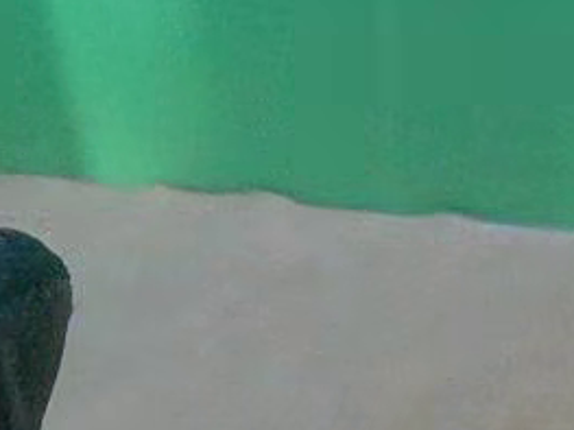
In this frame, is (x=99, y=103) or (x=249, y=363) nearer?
(x=249, y=363)

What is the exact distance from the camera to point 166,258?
1.226ft

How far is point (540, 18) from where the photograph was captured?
31.2 cm

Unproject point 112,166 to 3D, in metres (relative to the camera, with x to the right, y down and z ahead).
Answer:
(-0.089, -0.025, 0.451)

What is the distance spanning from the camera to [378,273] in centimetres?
33.7

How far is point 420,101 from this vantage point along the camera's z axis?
1.151 ft

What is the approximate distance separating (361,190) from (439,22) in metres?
0.084

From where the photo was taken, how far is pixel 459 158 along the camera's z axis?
352mm

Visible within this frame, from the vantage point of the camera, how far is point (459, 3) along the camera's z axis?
32.3cm

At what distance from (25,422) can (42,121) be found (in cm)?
39.4

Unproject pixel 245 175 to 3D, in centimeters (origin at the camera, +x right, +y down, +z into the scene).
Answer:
(-1.9, -1.8, 41.2)

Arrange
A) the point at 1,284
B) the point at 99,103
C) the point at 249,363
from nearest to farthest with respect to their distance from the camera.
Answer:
the point at 1,284
the point at 249,363
the point at 99,103

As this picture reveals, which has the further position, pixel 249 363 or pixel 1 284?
pixel 249 363

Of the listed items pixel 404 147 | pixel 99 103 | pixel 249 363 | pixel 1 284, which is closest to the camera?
pixel 1 284

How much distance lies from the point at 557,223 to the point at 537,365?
84 mm

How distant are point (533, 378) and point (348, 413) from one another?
0.058 metres

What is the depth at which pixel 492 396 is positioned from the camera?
26.8cm

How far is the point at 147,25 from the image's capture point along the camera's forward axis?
39.8 cm

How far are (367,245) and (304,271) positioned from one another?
1.17 inches

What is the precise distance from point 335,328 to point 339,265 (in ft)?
0.131

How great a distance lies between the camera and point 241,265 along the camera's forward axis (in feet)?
1.176

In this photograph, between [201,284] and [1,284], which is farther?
[201,284]

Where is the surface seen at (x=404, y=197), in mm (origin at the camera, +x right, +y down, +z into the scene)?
(50, -7, 372)
